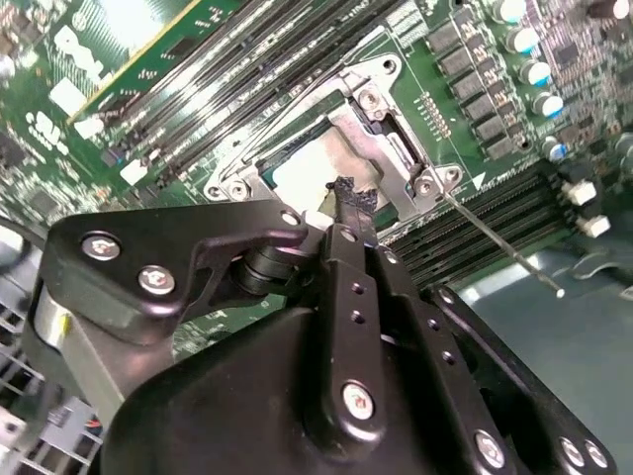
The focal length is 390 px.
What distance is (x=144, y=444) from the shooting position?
0.050 meters

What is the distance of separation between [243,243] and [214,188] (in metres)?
0.095

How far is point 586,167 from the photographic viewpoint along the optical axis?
15.5 centimetres

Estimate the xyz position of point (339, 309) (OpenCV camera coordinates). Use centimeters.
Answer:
(0.5, 1.5, 8.1)

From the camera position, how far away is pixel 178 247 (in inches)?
3.16

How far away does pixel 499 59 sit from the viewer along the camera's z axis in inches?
5.94

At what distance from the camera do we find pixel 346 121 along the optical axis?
15.0 centimetres

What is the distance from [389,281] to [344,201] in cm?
4.8

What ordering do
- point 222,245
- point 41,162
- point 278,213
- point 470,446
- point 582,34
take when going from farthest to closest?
point 41,162
point 582,34
point 278,213
point 222,245
point 470,446

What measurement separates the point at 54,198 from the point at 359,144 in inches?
5.88

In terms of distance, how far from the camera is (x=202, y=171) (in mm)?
179

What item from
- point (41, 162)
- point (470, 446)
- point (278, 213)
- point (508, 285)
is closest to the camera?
point (470, 446)

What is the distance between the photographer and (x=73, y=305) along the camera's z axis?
0.068 m

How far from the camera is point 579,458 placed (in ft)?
0.252

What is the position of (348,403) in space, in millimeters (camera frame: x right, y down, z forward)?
(5, 26, 61)

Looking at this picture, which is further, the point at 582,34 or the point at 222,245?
the point at 582,34

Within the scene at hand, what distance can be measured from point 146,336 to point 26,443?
6.52 inches

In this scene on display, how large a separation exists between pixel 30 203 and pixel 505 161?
0.742 ft

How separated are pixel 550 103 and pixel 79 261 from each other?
166 mm

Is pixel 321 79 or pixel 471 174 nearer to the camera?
pixel 321 79

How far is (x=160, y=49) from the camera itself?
0.129 metres

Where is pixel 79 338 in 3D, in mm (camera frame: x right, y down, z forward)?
(-41, 18, 68)
